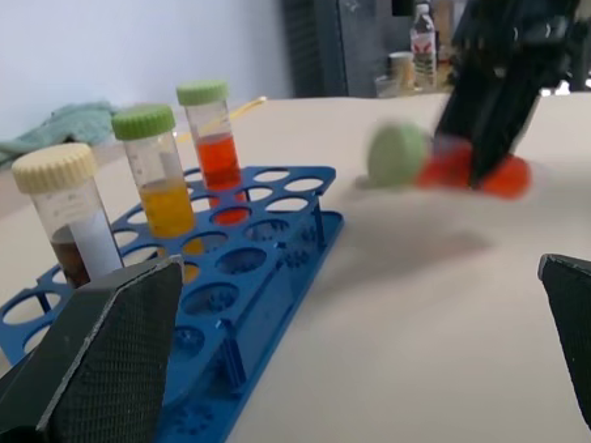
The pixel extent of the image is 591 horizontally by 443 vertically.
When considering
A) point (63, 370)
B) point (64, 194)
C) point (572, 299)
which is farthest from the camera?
point (64, 194)

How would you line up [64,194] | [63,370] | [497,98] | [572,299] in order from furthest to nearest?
[497,98] → [64,194] → [572,299] → [63,370]

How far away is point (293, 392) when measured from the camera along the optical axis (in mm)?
238

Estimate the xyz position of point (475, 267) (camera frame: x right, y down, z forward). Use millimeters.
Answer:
(108, 27, 304)

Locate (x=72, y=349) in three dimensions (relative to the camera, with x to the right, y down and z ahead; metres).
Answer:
(-0.028, 0.016, 0.065)

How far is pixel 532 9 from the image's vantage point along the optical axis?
267 millimetres

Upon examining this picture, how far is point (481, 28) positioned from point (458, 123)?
0.228 feet

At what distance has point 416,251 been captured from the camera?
1.088ft

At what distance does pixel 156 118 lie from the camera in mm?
293

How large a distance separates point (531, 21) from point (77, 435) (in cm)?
28.7

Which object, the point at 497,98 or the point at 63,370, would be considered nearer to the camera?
the point at 63,370

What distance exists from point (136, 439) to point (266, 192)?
1.111 ft

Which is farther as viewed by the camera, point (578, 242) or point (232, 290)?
point (578, 242)

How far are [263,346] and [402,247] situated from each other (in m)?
0.13

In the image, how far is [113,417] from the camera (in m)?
0.07

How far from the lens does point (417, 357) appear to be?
0.800 feet

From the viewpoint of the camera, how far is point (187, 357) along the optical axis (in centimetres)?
22.4

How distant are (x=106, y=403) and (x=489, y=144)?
289mm

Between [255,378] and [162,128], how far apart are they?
0.488 ft

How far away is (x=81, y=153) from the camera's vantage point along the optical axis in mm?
237

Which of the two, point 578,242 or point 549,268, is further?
point 578,242

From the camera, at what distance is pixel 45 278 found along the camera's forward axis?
0.29 meters

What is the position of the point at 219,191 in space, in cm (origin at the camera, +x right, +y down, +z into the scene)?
(-5.4, -2.2, 37.7)
